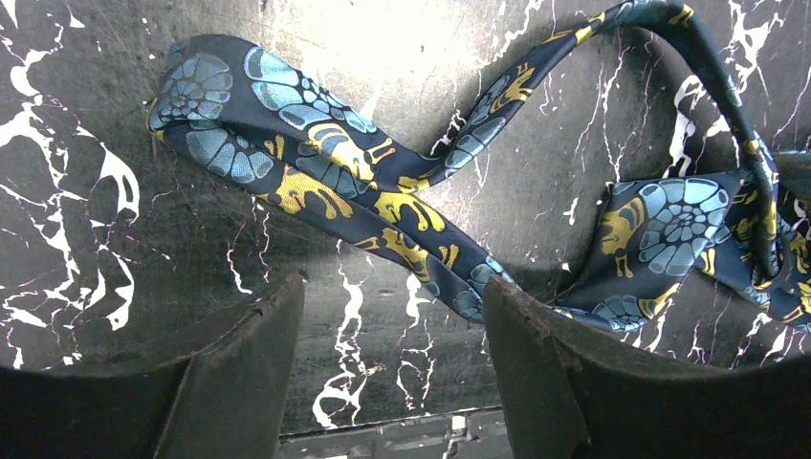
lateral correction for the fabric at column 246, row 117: left
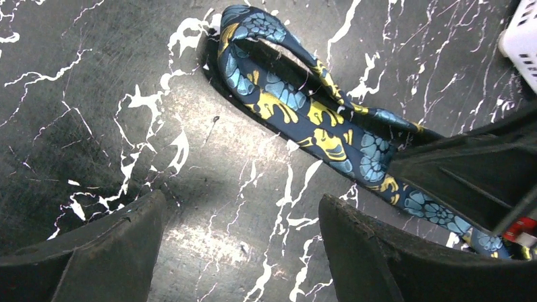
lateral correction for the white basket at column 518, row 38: right
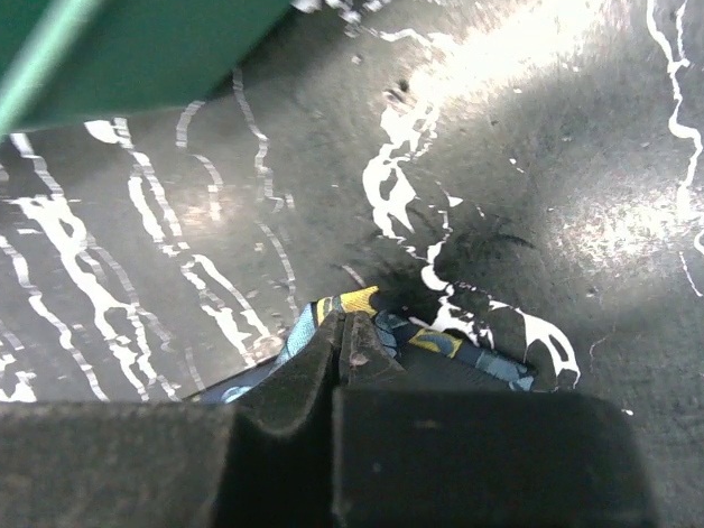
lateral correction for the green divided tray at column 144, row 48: left
